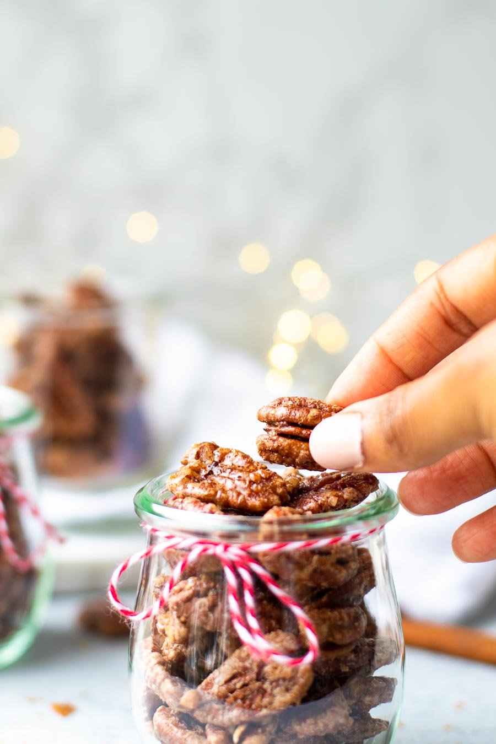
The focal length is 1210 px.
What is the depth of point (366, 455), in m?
0.314
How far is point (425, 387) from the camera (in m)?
0.305
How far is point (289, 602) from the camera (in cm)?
31.0
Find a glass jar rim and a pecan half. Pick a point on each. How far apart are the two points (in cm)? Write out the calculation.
Glass jar rim: pixel (245, 526), depth ≈ 31.2 cm
Pecan half: pixel (228, 479), depth ≈ 32.9 cm
Difference across the image ≈ 1.2 cm
Depth difference = 32.9 − 31.2 = 1.7 cm
Distance = √(difference across the image² + depth difference²) = √(1.2² + 1.7²) = 2.1 cm
